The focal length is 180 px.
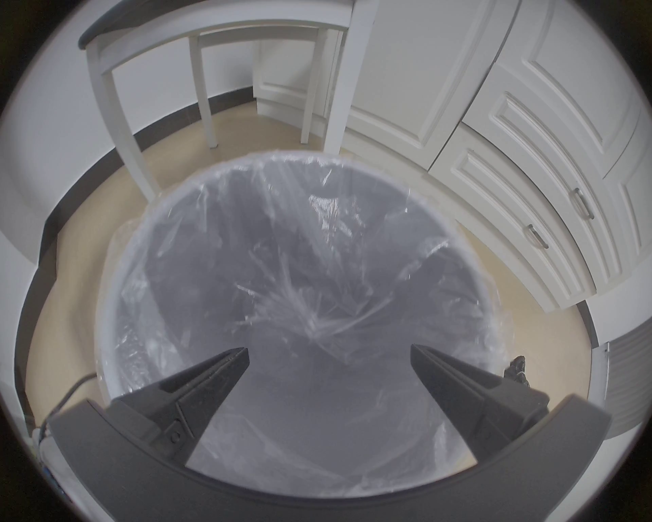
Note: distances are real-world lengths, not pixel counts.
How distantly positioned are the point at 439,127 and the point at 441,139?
3.4 cm

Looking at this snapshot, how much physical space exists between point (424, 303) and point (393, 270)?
3.6 cm

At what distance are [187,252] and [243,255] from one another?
0.05 metres

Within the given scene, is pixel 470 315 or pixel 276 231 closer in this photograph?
pixel 470 315

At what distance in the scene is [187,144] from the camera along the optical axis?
49.0 cm

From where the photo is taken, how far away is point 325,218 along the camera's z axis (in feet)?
0.45

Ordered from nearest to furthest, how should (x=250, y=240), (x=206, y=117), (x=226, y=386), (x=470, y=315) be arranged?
(x=226, y=386)
(x=470, y=315)
(x=250, y=240)
(x=206, y=117)

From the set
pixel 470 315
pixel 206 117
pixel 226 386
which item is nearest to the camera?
pixel 226 386

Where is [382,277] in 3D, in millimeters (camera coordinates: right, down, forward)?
(47, 13, 141)

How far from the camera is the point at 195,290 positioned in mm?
110

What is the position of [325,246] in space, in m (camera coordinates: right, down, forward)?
(0.000, -0.013, 0.152)

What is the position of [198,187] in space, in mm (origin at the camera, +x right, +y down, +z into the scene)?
(-83, -48, 95)

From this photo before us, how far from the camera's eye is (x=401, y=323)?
13.6 centimetres

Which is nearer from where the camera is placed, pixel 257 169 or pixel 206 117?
pixel 257 169

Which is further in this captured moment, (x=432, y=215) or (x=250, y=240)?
(x=250, y=240)

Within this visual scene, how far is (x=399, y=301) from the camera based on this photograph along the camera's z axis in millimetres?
137

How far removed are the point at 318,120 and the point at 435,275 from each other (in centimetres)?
67.8

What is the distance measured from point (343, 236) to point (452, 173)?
1.634 feet

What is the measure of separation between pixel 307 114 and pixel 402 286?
0.60 meters

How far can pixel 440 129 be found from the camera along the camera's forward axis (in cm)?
34.5

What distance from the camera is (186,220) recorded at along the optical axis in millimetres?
93

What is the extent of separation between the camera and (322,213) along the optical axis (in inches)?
5.37

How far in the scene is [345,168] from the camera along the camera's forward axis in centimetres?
11.9
